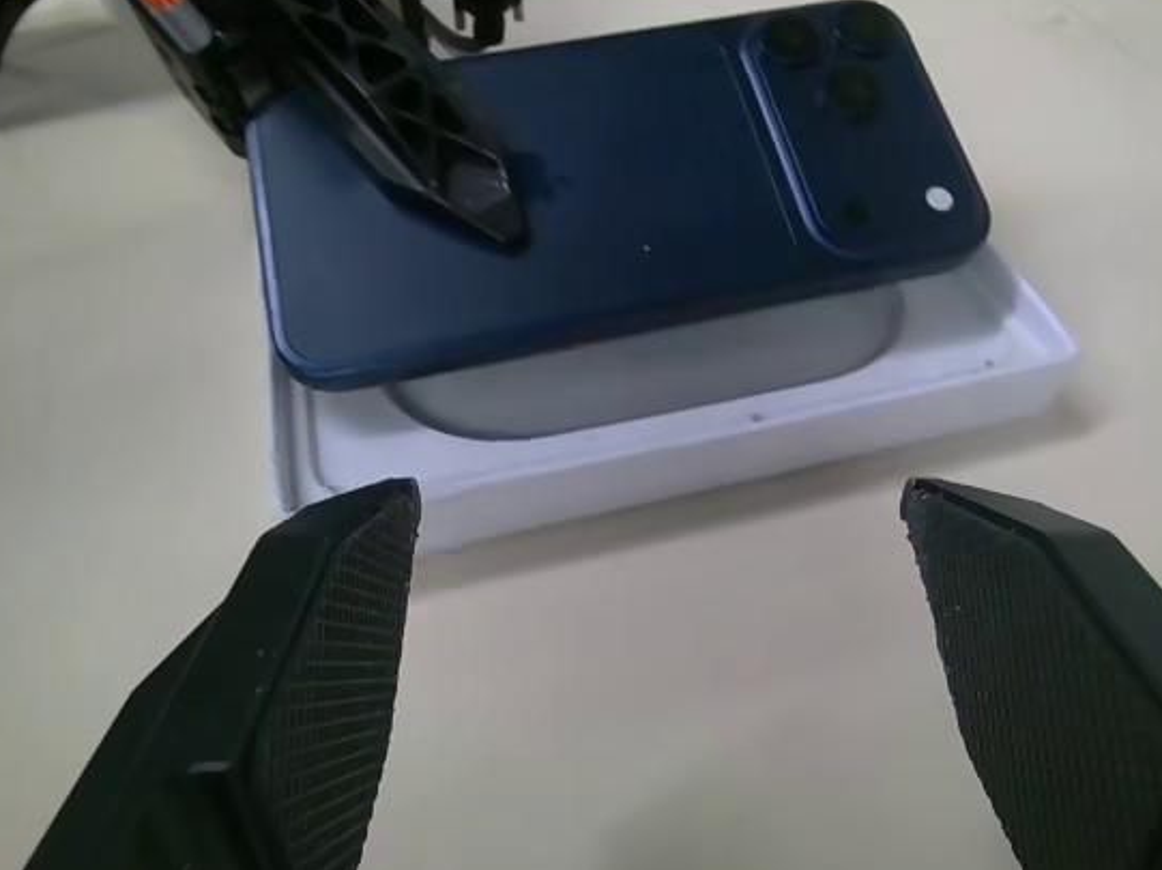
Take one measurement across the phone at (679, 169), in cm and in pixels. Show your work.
True span ≈ 15.4 cm
Opposite edges: (262, 253), (946, 116)
Span in pixels = √((946 - 262)² + (253 - 116)²) = 698 px
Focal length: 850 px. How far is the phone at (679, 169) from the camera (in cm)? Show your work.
Distance from the camera = focal length × true span / span in pixels = 850 × 15.4 / 698 = 18.8 cm
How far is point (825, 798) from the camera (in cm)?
13.1
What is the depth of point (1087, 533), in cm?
7.5
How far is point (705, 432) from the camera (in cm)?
17.3
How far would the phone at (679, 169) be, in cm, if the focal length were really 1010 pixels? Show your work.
Distance from the camera = focal length × true span / span in pixels = 1010 × 15.4 / 698 = 22.3 cm
